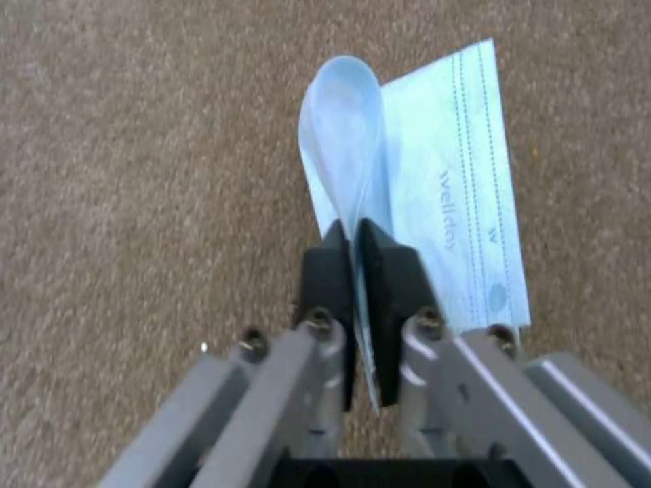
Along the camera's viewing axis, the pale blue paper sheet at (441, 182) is 15 cm out.
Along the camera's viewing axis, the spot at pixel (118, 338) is 14 cm out.
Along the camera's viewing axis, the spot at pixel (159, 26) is 18 cm out.
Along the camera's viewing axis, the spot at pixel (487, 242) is 14 cm out.
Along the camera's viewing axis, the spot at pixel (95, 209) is 16 cm out.
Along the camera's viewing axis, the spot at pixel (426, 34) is 17 cm out.
